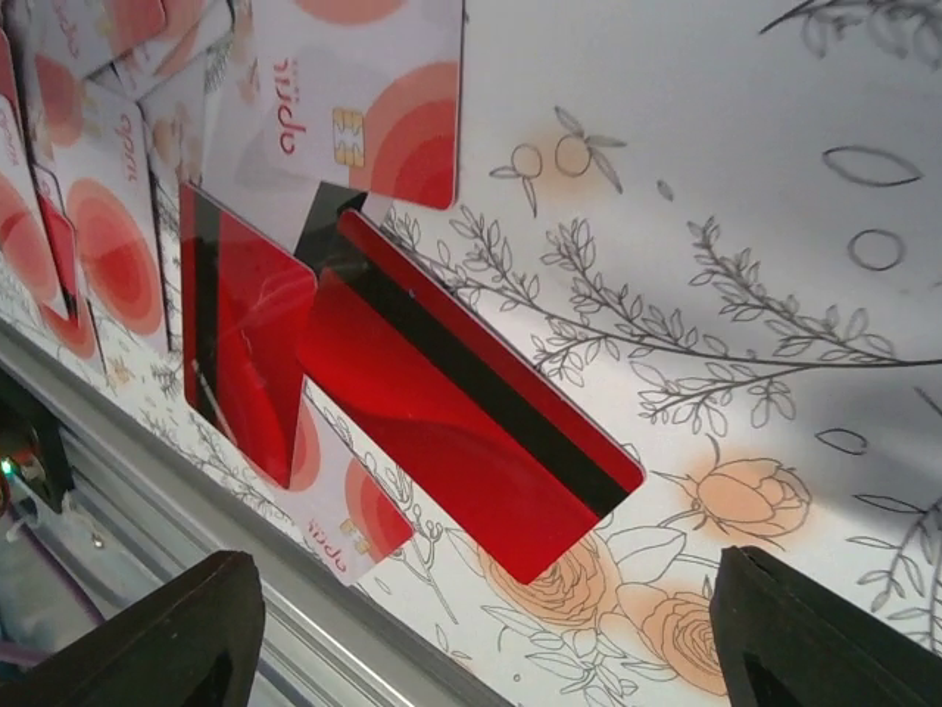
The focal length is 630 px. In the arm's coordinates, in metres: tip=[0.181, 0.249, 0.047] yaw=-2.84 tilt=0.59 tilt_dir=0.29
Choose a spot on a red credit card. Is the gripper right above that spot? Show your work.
Red credit card: at (515, 463)
Spot straight below the gripper: (611, 456)
Error right in the picture ≈ -0.022 m
Error up in the picture ≈ -0.010 m
Picture right, in the arm's axes = (cos(yaw), sin(yaw)) = (cos(-2.84), sin(-2.84)) = (-0.955, -0.297)
Picture up, in the arm's axes = (-sin(yaw), cos(yaw)) = (0.297, -0.955)
Move = error right × picture right + error up × picture up = -0.022 × (-0.955, -0.297) + (-0.010) × (0.297, -0.955) = (0.018, 0.016) m
Goal = tip + move = (0.181, 0.249) + (0.018, 0.016) = (0.199, 0.265) m
Length of the move = √(0.018² + 0.016²) = 0.024 m
Lined up (within 0.02 m)? 0.024 ≥ 0.02, so no
